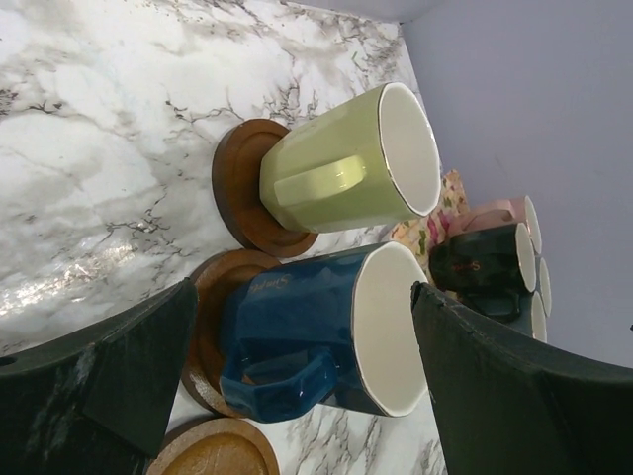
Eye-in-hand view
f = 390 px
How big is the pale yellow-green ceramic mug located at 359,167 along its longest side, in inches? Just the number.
4.9

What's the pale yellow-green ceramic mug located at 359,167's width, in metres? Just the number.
0.074

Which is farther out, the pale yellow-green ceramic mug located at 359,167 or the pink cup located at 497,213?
pink cup

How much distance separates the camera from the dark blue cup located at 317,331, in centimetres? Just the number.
17.4

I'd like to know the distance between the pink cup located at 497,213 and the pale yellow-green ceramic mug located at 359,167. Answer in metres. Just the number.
0.350

